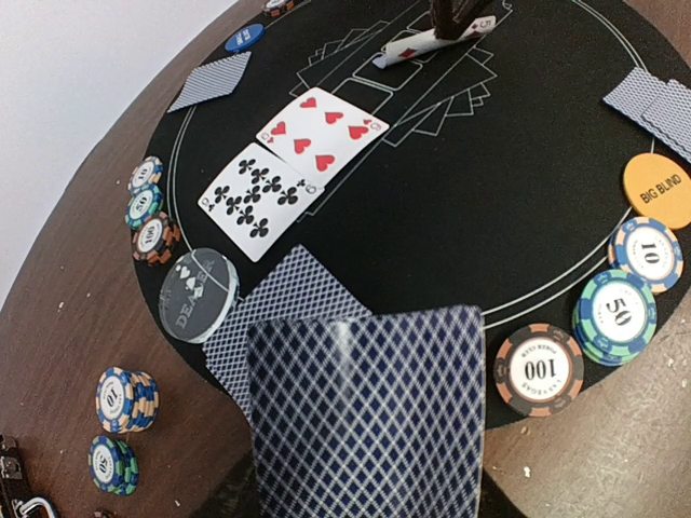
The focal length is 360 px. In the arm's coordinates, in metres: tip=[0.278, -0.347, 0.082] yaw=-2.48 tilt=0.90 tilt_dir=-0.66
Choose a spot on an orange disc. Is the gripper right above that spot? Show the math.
Orange disc: at (655, 182)
Where the gripper would land: (358, 457)
Gap right in the image ≈ 0.153 m
Gap up in the image ≈ 0.115 m
Image right, in the arm's axes = (cos(yaw), sin(yaw)) = (cos(-2.48), sin(-2.48)) = (-0.789, -0.614)
Image up, in the arm's axes = (-sin(yaw), cos(yaw)) = (0.614, -0.789)
Move = gap right × image right + gap up × image up = 0.153 × (-0.789, -0.614) + 0.115 × (0.614, -0.789) = (-0.050, -0.185) m
New position = tip + move = (0.278, -0.347) + (-0.050, -0.185) = (0.228, -0.532) m
Length of the move = √((-0.050)² + (-0.185)²) = 0.192 m
Lined up (within 0.02 m)? 0.192 ≥ 0.02, so no
